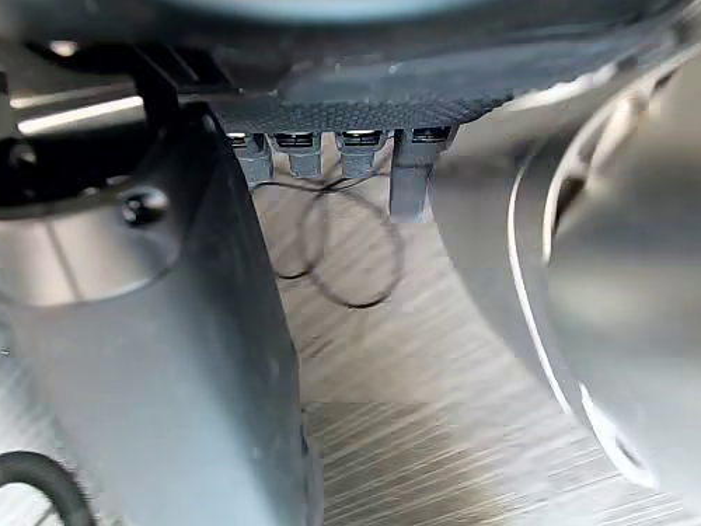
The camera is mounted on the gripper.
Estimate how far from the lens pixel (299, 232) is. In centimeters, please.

~69.7 cm

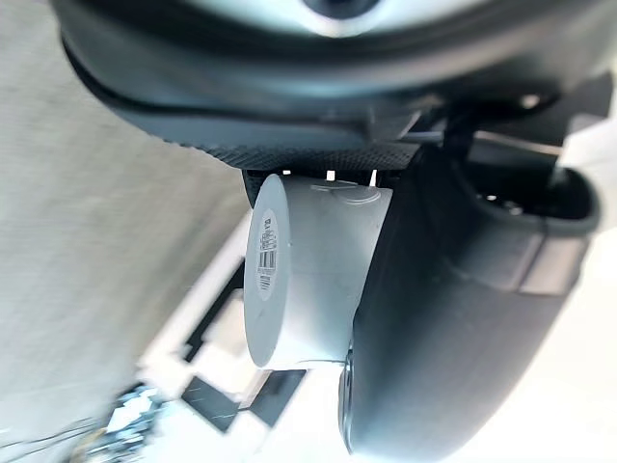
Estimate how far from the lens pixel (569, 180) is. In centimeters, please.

~4.5 cm

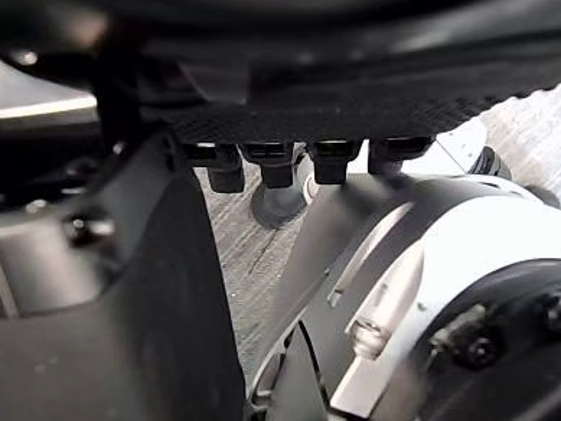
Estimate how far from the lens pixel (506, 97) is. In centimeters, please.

~6.6 cm

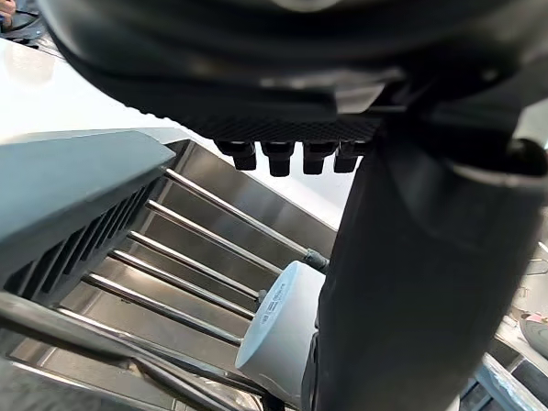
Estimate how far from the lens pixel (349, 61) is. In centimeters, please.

~4.5 cm

